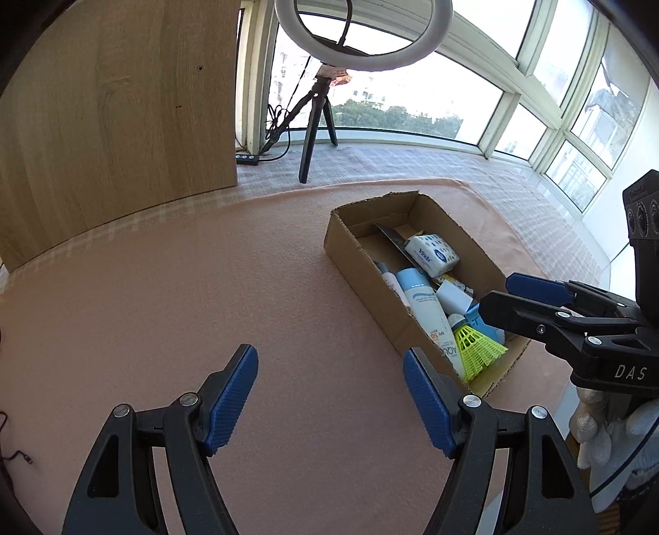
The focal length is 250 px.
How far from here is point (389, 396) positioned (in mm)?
234

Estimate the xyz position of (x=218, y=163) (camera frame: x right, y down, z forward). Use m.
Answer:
(-0.177, -0.184, 0.342)

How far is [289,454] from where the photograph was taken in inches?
7.32

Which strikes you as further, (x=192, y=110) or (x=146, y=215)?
(x=146, y=215)

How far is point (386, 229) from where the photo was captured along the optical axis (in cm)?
35.3

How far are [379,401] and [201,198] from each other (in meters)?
0.381

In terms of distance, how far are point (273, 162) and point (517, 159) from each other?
52.08 inches

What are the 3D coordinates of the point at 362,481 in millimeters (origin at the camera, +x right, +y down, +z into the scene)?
(29, 186, 179)

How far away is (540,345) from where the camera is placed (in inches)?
12.12

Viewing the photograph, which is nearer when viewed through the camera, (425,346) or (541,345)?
(425,346)

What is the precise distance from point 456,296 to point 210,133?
16.28 inches

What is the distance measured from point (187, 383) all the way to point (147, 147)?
0.326 metres

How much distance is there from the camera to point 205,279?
272mm

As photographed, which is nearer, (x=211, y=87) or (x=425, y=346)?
(x=425, y=346)

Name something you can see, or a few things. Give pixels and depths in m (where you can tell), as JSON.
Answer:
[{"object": "tall wooden board", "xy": [115, 115]}, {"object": "open cardboard box", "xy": [363, 280], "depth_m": 0.272}, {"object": "star-printed tissue pack", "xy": [433, 255], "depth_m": 0.290}, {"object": "yellow shuttlecock", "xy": [477, 348], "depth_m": 0.230}, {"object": "black tripod", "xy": [314, 121], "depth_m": 0.372}, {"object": "white AQUA sunscreen bottle", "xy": [424, 304], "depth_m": 0.266}]

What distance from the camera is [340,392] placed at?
229 mm

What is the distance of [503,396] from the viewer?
9.79 inches

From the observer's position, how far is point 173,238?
0.976 feet
